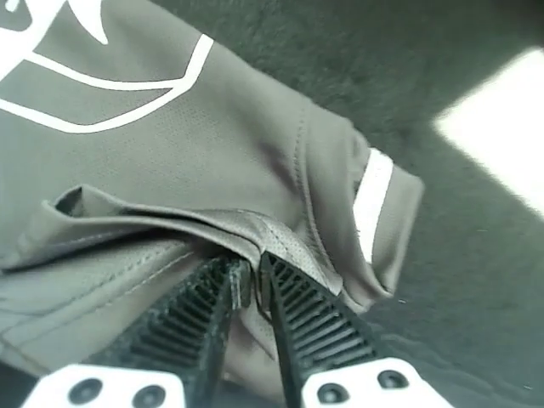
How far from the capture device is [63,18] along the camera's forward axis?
14.9 centimetres

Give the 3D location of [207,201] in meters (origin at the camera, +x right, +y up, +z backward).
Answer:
(-0.031, 0.001, -0.163)

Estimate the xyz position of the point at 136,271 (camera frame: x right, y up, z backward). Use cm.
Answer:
(-5.2, -2.4, -13.7)

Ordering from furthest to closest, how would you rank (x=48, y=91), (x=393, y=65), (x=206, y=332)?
(x=393, y=65) > (x=48, y=91) > (x=206, y=332)

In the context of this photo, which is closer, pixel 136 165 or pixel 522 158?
pixel 136 165

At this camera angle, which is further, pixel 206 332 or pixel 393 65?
pixel 393 65

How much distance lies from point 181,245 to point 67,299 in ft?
0.14

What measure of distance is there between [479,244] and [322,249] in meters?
0.11

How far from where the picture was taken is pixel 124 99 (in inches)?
5.99

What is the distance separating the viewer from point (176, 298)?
0.10 metres

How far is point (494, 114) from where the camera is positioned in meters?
0.22

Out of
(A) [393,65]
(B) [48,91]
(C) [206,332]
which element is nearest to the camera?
(C) [206,332]

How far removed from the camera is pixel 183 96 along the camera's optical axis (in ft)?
0.51

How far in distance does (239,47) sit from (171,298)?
12.0 centimetres

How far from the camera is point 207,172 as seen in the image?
16.1cm

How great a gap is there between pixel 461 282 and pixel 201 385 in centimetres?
18.2

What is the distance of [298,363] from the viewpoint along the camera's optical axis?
0.08m

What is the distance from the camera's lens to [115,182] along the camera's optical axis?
0.15 meters

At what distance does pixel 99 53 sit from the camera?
0.485 feet

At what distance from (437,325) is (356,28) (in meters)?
0.16

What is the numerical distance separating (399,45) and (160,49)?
120mm

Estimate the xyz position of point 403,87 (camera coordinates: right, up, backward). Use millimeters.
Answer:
(63, 61, -199)
